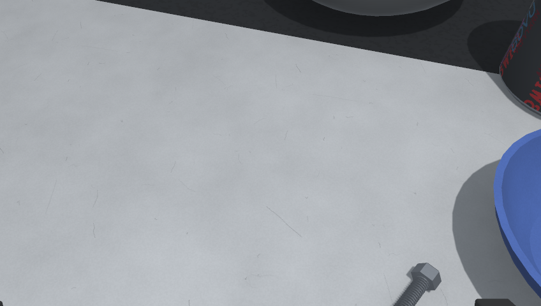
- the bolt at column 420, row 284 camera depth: 15.9 cm
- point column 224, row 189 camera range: 19.7 cm
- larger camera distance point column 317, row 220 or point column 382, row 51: point column 382, row 51
